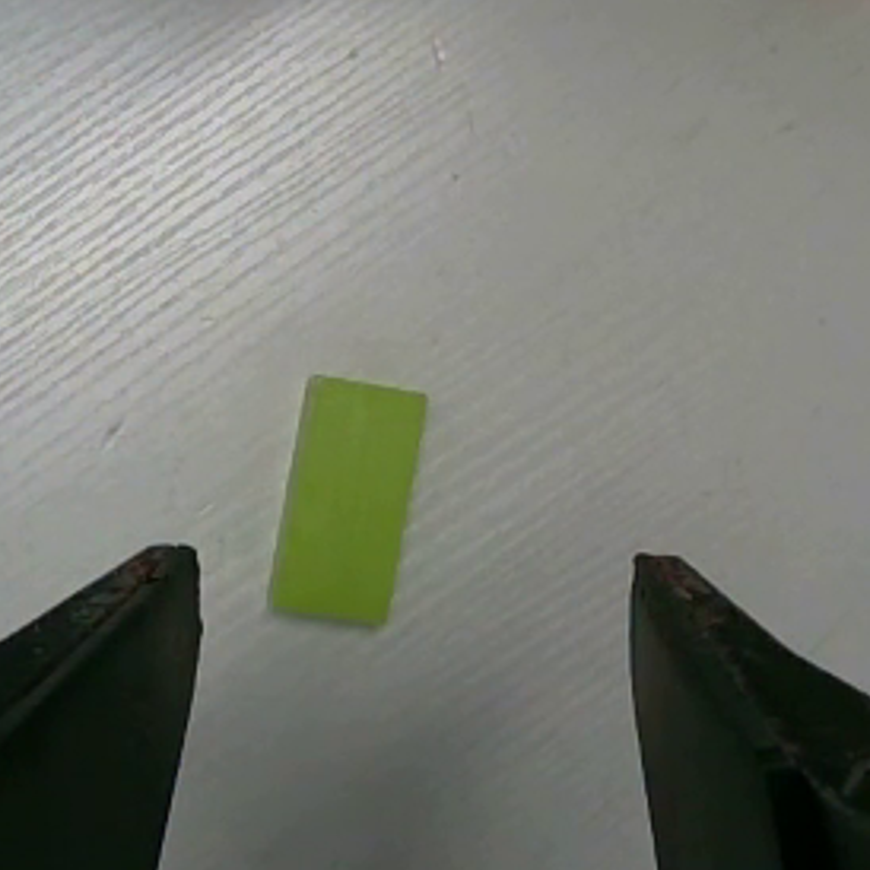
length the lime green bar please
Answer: Around 5 cm.
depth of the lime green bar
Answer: Around 26 cm.
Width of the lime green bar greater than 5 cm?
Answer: No.
